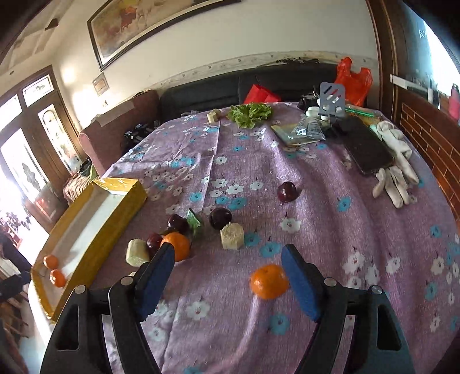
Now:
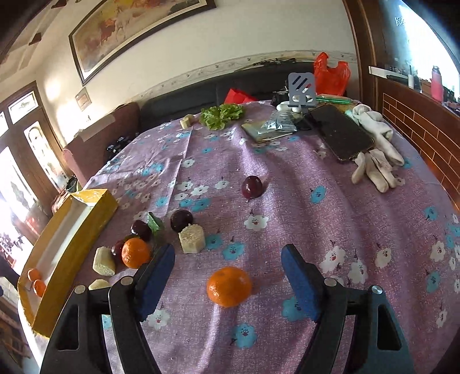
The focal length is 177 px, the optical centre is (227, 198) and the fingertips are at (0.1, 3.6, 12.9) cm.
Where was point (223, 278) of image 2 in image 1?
[267, 274]
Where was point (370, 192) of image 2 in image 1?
[387, 206]
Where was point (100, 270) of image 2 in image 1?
[135, 263]
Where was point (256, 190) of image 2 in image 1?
[290, 195]
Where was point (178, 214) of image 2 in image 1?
[218, 211]
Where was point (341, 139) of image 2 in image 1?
[365, 153]
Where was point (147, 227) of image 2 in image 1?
[185, 222]
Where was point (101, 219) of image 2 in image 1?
[131, 210]
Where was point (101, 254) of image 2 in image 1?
[136, 246]
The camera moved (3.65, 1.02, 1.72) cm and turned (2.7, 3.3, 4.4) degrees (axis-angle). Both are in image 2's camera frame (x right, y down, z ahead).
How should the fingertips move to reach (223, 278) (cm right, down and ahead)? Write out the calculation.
In image 1: (267, 274)
Lens distortion: too large to triangulate
Depth ~ 12.6 cm
Right of the camera ~ -0.3 cm
Down from the camera ~ 6.1 cm
From the fingertips = (right, down, depth) - fingertips = (-0.3, 6.1, 12.6) - (0.1, 3.6, 12.9) = (-0.4, 2.5, -0.3) cm
Between the fingers? no
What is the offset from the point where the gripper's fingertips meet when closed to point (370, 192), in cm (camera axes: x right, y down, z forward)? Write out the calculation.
In image 1: (387, 206)
Lens distortion: large, but it mostly cancels out here
Corrected for the turn = (387, 206) rotated by (-2.7, -3.3, -4.4) degrees = (370, 202)
Parallax in y = 202 - 192 = 10 px
Pixels from centre = 202 - 198 = 4 px
Depth = (focal length * move down - pixels from centre * move ahead) / parallax = (177 * 1.02 - 4 * 1.72) / 10 = (180.54 - 6.88) / 10 = 173.66 / 10 = 17.4 cm
Right of the camera ~ 18.7 cm
Down from the camera ~ -0.9 cm
From the fingertips = (right, down, depth) - fingertips = (18.7, -0.9, 17.4) - (0.1, 3.6, 12.9) = (18.6, -4.5, 4.5) cm
Between the fingers? no
